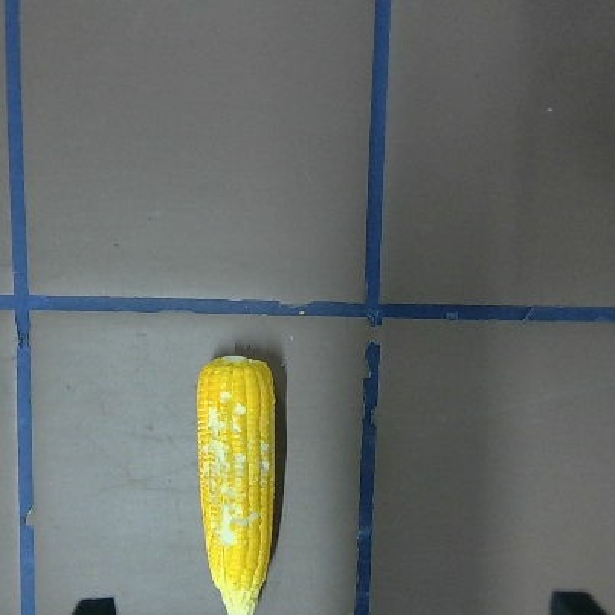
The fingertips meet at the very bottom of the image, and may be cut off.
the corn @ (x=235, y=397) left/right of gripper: Left.
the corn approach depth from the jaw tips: 33.3 centimeters.
